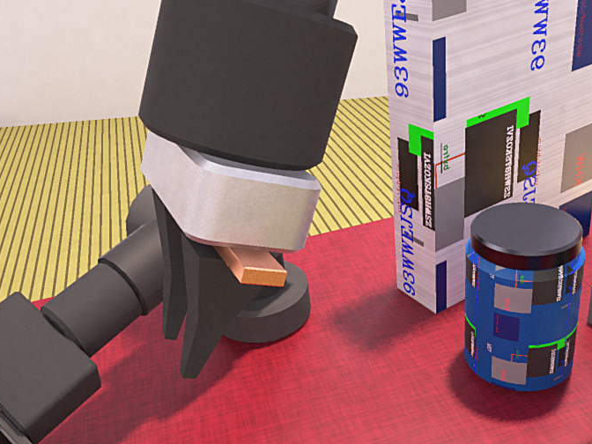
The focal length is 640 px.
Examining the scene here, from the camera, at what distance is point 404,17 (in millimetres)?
465

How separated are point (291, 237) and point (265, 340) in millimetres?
337

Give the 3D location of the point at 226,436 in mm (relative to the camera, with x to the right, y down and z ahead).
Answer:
(-51, 157, 467)

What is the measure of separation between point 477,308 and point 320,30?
11.84 inches

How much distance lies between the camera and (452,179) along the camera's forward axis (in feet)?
1.679

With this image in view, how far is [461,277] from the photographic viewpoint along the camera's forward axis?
0.563m

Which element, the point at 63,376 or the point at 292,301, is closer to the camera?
the point at 63,376

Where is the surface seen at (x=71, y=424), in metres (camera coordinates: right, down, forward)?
(-0.176, 0.158, 0.494)

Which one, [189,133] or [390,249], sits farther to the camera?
[390,249]

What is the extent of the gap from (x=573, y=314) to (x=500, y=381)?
0.233 feet

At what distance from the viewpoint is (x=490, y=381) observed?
477 millimetres

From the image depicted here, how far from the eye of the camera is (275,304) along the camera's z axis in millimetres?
544

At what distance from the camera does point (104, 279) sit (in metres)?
0.429

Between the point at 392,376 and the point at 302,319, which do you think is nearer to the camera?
the point at 392,376

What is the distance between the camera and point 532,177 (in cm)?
56.5

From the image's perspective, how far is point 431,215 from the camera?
0.520 m

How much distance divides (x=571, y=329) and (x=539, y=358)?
2.9 cm
